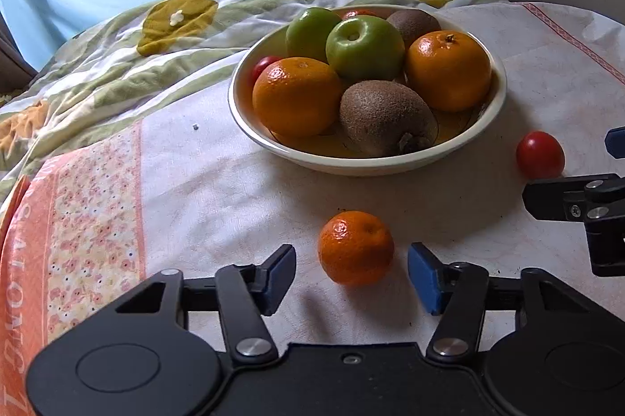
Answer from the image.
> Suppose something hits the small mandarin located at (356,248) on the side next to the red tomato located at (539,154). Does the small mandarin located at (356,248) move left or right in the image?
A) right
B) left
B
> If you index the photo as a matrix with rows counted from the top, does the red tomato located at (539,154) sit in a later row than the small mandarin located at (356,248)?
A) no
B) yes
A
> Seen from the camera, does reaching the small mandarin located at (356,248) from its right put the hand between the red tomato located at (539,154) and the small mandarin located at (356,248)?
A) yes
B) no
A
